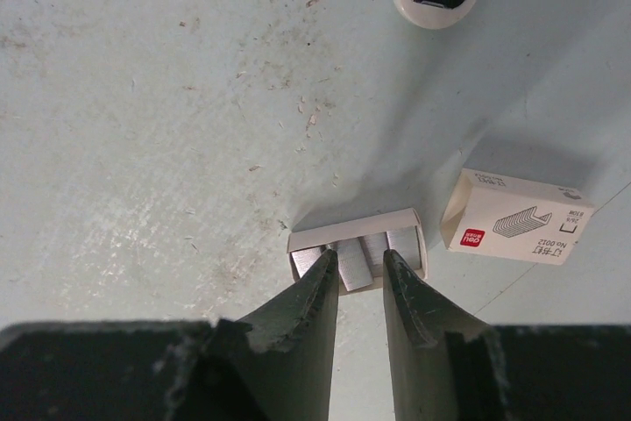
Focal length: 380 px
Input: Compute the real length of the staple box located at (x=514, y=218).
A) 3 centimetres
B) 6 centimetres
Output: B
Input: Tell me the width of the staple box located at (x=514, y=218) in the real world.
A) 6 centimetres
B) 25 centimetres
C) 13 centimetres
D) 3 centimetres
Output: D
Input: Give me the depth of the staple box located at (x=514, y=218).
A) 3 centimetres
B) 15 centimetres
C) 5 centimetres
D) 9 centimetres
Output: B
